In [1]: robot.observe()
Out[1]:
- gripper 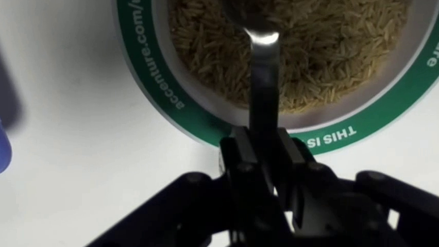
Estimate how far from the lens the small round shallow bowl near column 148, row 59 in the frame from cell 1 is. The camera is 6.5 in from the small round shallow bowl near column 148, row 59 in the frame from cell 1.
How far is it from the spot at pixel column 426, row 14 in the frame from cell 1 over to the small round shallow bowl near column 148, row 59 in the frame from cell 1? Close to 5.2 in.
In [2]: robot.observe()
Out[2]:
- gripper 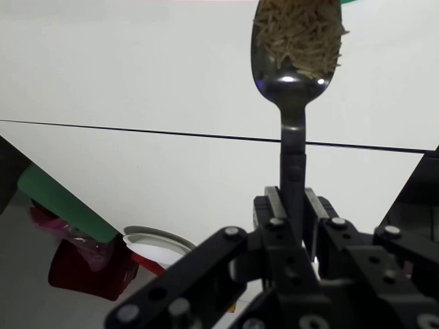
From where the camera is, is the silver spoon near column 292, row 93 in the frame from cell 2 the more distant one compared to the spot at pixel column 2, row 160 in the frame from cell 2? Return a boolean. false
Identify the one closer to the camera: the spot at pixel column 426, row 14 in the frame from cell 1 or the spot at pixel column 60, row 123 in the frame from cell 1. The spot at pixel column 426, row 14 in the frame from cell 1 is closest.
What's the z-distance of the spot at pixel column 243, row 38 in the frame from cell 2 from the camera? The depth is 12.6 in.
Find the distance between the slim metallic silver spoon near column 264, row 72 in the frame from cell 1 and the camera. I'd say 6.0 in.
